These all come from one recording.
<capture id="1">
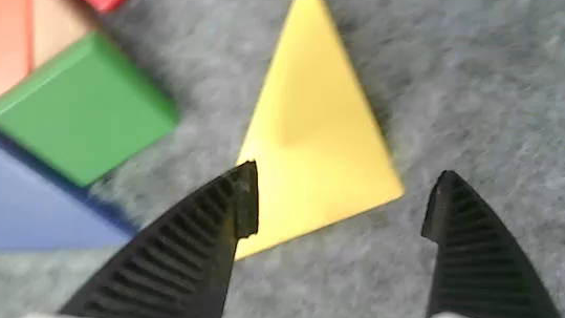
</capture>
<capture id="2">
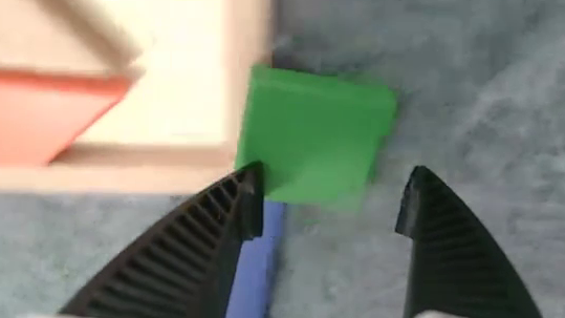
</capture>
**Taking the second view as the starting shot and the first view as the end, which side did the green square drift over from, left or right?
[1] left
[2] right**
[2]

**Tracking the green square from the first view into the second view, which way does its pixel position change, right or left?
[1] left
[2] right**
[2]

